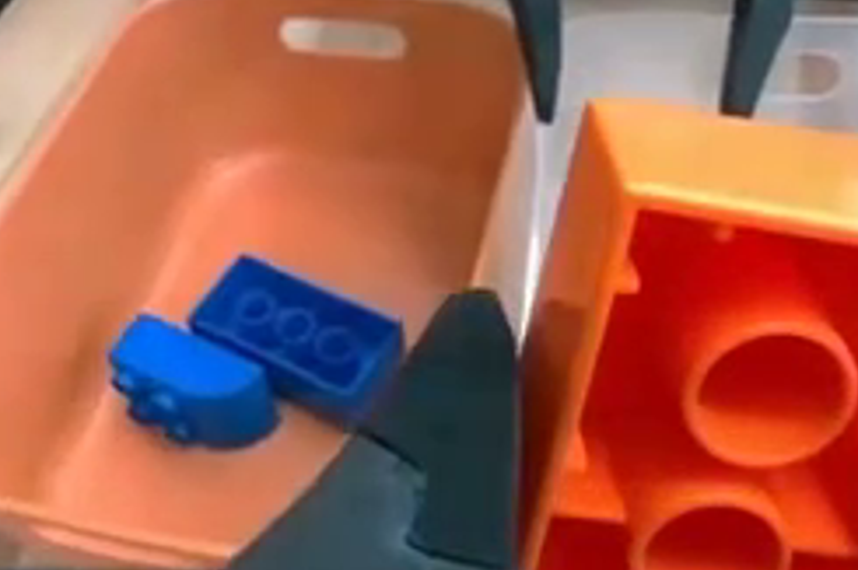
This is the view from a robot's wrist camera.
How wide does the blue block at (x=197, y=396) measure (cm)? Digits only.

3.1

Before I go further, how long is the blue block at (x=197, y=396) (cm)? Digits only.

5.6

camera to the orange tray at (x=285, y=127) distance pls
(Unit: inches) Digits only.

17.5

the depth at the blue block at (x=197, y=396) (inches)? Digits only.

13.6

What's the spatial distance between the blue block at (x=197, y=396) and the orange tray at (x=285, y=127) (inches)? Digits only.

5.2

